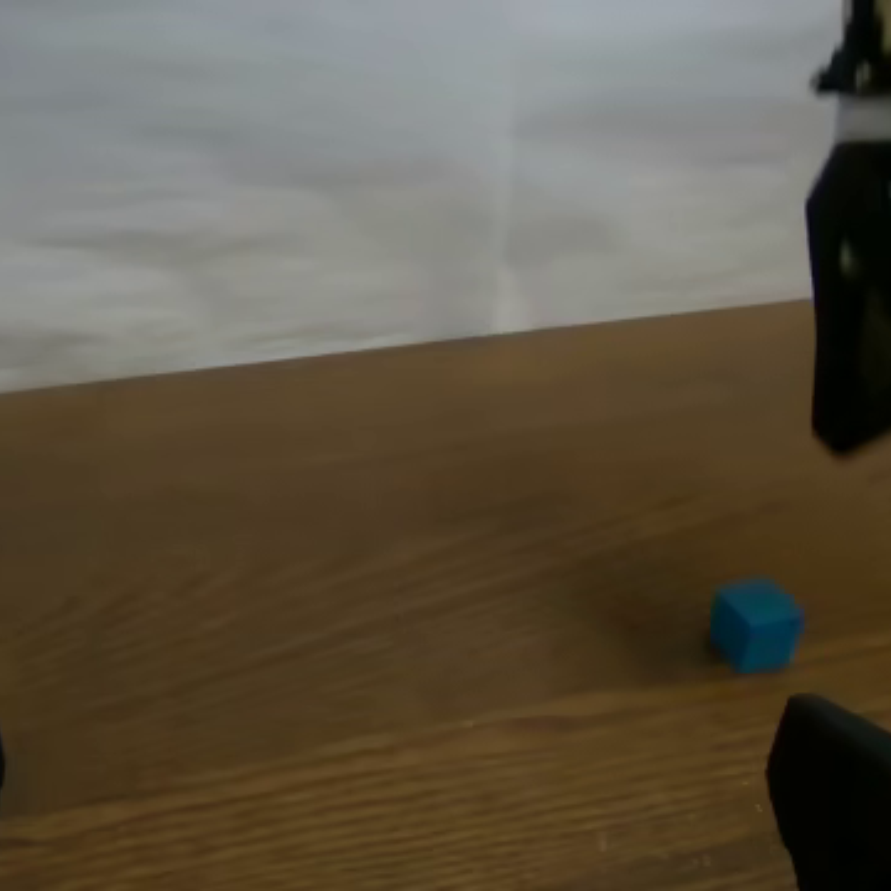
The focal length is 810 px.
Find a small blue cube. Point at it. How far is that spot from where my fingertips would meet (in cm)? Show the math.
Where the fingertips would meet: pixel (377, 744), depth ≈ 9.6 cm
Small blue cube: pixel (758, 619), depth ≈ 33.1 cm
Ahead = object depth − fingertip depth = 33.1 − 9.6 = 23.5 cm
Right of the fingertips ≈ 15.9 cm
Down from the fingertips ≈ 3.6 cm
Distance = √(ahead² + right² + down²) = √(23.5² + 15.9² + 3.6²) = 28.6 cm
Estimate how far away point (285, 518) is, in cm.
45.0
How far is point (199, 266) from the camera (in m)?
0.60
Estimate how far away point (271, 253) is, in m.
0.60
